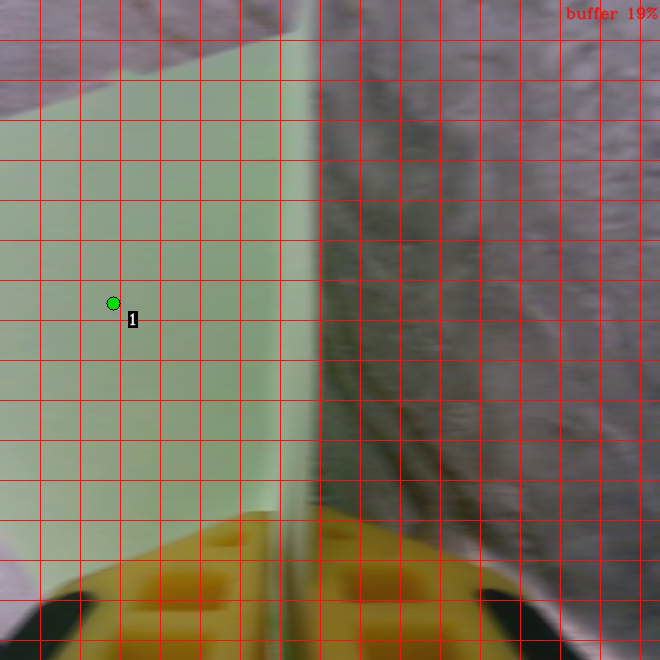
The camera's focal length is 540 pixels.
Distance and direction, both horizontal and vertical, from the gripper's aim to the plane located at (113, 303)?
Left 2 inches and up 1 inch
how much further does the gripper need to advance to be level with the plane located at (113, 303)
About 3 inches
